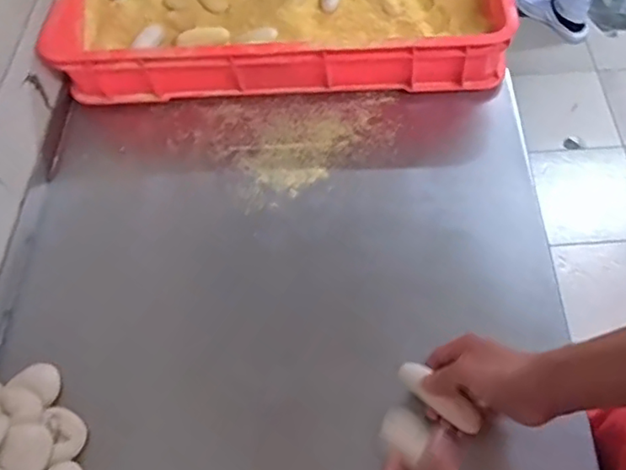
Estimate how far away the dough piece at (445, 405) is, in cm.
56.1
